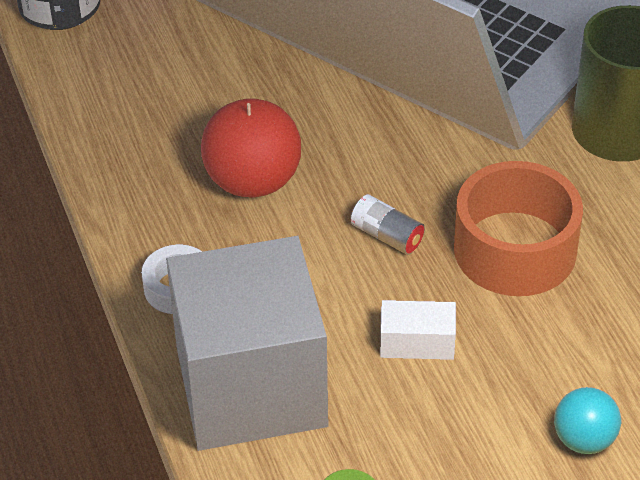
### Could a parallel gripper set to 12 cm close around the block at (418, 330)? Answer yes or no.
yes

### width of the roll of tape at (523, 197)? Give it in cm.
9 cm

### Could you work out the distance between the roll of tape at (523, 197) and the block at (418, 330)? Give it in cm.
16 cm

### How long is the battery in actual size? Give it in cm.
5 cm

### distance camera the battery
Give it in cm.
127 cm

